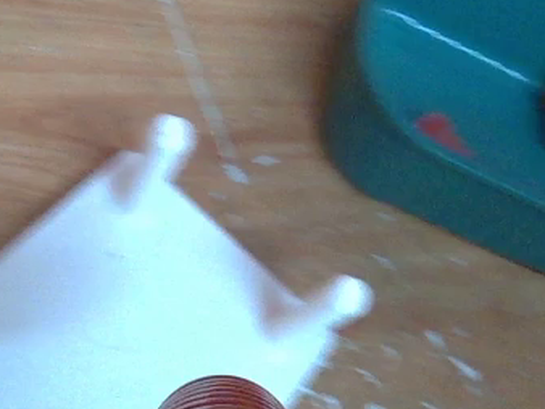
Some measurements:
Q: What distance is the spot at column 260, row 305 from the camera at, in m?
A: ~0.260 meters
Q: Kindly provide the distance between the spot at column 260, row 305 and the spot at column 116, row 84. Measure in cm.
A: ~12.6 centimeters
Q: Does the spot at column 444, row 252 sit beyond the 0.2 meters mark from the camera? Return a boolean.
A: true
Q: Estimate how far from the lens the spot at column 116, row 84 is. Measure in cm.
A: ~29.7 centimeters
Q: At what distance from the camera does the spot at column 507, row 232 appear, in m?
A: ~0.317 meters
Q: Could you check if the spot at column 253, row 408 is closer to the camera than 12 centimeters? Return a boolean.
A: true
